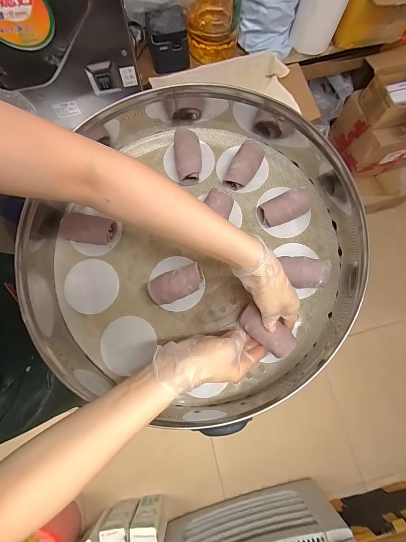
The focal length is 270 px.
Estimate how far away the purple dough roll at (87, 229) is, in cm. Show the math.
Edges: (59, 224), (115, 233)
Real size ≈ 10.1 cm
Apparent size = √((115 - 59)² + (233 - 224)²) = 57 px
Depth = focal length · real size / apparent size = 270 · 10.1 / 57 = 47.8 cm
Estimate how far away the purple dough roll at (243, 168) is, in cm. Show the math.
Edges: (257, 144), (230, 188)
Real size ≈ 9.7 cm
Apparent size = √((257 - 230)² + (188 - 144)²) = 52 px
Depth = focal length · real size / apparent size = 270 · 9.7 / 52 = 50.4 cm
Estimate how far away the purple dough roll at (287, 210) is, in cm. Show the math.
Edges: (259, 219), (310, 195)
Real size ≈ 9.8 cm
Apparent size = √((310 - 259)² + (219 - 195)²) = 56 px
Depth = focal length · real size / apparent size = 270 · 9.8 / 56 = 47.2 cm
